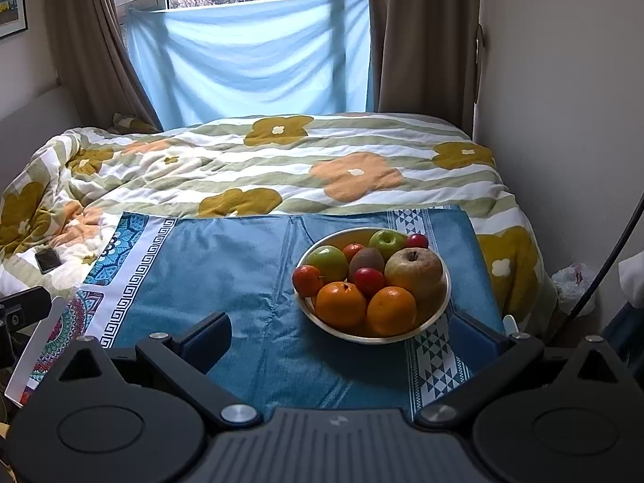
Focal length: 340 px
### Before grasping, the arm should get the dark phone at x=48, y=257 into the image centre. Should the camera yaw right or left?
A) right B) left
B

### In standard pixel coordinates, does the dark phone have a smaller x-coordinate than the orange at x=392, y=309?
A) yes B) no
A

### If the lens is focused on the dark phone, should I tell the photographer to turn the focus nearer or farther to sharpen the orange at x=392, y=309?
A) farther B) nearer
B

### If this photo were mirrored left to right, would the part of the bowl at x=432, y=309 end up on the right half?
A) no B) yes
A

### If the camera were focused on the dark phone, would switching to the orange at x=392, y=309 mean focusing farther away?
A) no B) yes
A

